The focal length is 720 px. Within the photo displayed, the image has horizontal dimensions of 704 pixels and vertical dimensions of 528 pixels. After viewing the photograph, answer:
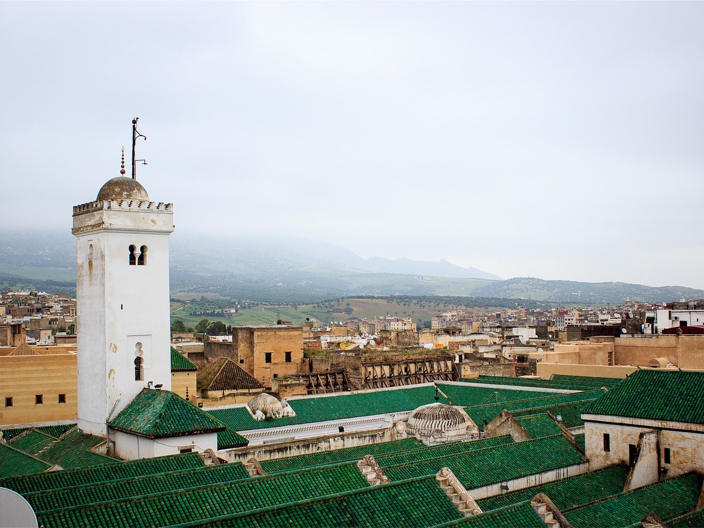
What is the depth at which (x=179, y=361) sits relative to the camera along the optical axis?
3067cm

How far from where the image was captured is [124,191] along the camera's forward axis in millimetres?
22056

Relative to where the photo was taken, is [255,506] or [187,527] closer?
[187,527]

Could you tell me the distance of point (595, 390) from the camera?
33.1m

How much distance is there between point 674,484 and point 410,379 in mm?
22595

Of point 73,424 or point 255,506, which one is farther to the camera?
point 73,424

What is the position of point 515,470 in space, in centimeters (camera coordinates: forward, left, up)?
(1886, -428, -540)

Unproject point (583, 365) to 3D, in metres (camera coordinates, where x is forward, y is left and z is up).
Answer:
(40.13, -12.87, -5.65)

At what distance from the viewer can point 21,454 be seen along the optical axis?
20001 mm

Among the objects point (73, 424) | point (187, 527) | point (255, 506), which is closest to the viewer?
point (187, 527)

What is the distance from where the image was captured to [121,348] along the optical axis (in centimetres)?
2145

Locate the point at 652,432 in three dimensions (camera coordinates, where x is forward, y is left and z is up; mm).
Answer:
(18959, -7865, -4432)

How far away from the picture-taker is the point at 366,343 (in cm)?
6824

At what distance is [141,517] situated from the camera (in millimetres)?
12384

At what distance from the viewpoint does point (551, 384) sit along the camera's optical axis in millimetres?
36123

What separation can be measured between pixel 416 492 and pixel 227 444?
9186 mm

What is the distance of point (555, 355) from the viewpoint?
43964mm

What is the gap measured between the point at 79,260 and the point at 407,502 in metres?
14.2

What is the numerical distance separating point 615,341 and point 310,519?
128 feet

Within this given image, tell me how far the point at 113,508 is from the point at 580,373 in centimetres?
3292

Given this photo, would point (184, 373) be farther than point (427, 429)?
Yes

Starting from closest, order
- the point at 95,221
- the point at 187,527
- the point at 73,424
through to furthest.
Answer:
the point at 187,527, the point at 95,221, the point at 73,424

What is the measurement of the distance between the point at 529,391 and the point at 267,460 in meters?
18.3
